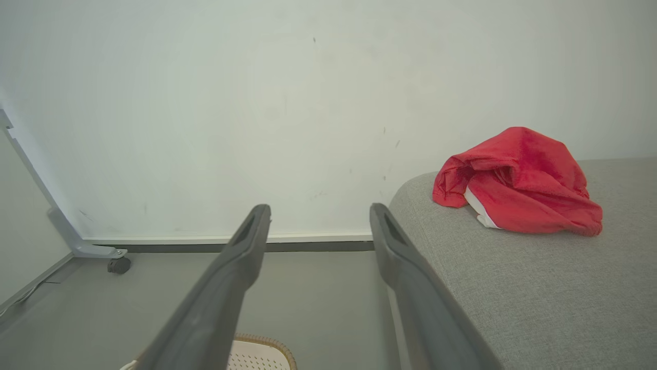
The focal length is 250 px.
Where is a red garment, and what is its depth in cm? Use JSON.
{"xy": [516, 183], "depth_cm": 30.9}
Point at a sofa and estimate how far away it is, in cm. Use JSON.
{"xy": [538, 288], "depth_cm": 24.3}
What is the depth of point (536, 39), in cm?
49.4
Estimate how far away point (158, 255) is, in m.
0.895
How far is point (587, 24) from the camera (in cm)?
46.7
